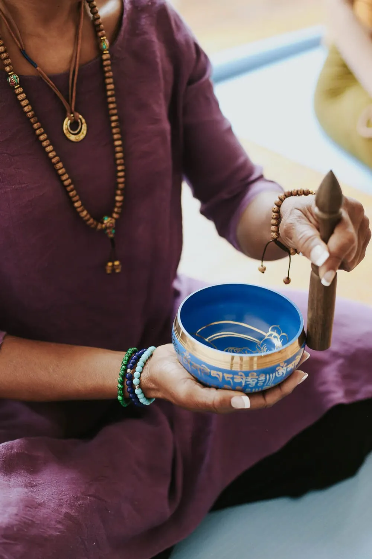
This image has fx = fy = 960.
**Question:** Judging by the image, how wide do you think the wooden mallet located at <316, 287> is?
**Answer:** 2.5 centimetres

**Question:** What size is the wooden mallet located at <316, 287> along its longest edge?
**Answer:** 18.4 centimetres

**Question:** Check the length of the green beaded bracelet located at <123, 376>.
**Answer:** 6.5 centimetres

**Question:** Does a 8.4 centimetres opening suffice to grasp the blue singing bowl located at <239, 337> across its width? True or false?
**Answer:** false

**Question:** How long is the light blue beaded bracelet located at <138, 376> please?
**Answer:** 6.0 centimetres

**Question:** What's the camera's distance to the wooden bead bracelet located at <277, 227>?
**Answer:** 113.8 centimetres

